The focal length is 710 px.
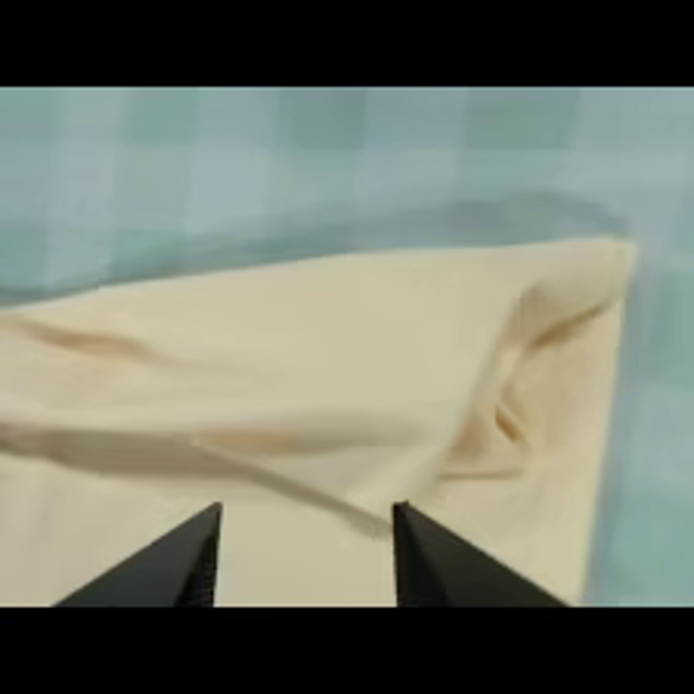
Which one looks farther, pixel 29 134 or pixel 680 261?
pixel 29 134

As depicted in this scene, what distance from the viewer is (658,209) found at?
245mm

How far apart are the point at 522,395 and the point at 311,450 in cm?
8.7

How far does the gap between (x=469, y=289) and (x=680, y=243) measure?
0.234 feet

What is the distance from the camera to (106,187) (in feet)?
1.086

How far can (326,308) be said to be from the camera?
11.53 inches

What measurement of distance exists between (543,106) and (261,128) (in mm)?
113

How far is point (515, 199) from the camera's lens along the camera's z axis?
0.261 meters

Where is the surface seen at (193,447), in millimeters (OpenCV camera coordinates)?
(-47, 27, 314)

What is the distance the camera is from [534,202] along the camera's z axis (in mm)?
259

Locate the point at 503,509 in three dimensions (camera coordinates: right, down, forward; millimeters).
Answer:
(77, 47, 271)

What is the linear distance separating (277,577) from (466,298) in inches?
5.58

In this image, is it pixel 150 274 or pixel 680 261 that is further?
pixel 150 274

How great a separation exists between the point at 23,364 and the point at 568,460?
25.5 cm

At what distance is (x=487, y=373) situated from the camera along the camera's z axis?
267mm

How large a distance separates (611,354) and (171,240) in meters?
0.189

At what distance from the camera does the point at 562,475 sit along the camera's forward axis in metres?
0.262

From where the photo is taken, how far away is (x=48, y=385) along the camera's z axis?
344 millimetres

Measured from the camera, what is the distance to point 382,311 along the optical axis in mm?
284

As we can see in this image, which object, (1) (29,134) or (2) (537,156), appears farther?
(1) (29,134)

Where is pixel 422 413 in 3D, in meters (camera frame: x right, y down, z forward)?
(0.047, 0.011, 0.275)
